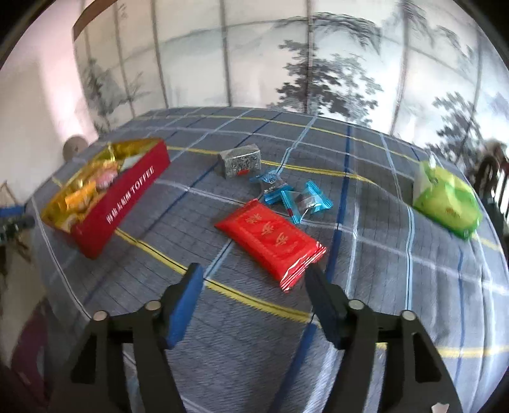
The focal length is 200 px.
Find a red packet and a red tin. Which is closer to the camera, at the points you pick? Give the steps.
Red packet: at (270, 235), depth ≈ 20.6 cm
Red tin: at (127, 197), depth ≈ 26.7 cm
Comparison: 20.6 < 26.7
Answer: red packet
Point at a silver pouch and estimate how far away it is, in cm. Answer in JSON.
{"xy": [240, 159], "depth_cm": 30.5}
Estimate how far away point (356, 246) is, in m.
0.202
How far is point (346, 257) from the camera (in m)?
0.194
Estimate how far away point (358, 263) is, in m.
0.187
